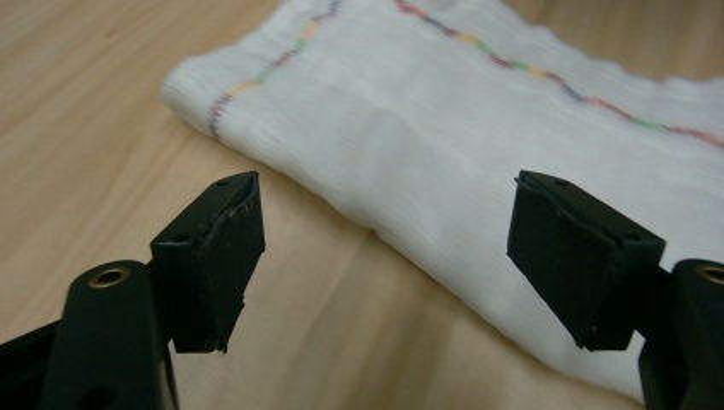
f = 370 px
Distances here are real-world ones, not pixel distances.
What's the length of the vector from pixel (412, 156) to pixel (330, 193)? Roughly 0.036 m
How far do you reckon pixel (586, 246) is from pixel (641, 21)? Roughly 0.194 m
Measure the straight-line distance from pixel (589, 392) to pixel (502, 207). Roughly 0.069 m
